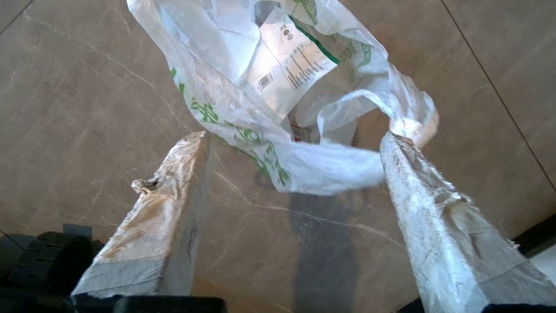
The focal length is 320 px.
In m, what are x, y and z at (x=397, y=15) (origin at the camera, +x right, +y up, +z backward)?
(0.186, 0.220, -0.511)

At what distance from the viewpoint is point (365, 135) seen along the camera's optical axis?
556 millimetres

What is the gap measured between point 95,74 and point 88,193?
20.8 centimetres

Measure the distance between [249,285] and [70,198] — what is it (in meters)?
0.363

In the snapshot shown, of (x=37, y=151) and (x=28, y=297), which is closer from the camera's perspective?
(x=28, y=297)

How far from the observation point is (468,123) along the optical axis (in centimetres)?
55.9

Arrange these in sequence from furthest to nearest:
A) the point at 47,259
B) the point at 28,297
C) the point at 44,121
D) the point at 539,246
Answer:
the point at 539,246 > the point at 44,121 > the point at 47,259 > the point at 28,297

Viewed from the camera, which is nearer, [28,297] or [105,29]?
[28,297]

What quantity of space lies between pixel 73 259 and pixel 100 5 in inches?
15.89

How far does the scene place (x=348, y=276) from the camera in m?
0.625

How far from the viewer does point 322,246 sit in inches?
23.85

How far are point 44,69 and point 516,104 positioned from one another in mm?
780

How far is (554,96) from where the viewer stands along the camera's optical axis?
55.5 cm

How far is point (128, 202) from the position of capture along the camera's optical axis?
1.852ft

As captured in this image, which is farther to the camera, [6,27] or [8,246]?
[8,246]

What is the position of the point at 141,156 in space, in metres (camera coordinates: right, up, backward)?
(-0.234, 0.000, -0.547)

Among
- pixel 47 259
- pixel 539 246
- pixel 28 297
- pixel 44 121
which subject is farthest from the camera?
pixel 539 246

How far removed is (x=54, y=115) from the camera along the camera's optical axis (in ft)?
1.719

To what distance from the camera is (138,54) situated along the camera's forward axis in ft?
1.663

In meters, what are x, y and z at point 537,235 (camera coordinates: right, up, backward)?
(0.480, -0.147, -0.604)

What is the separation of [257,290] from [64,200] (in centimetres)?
39.0

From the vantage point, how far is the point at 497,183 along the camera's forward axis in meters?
0.591

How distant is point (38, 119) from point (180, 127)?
0.771 ft
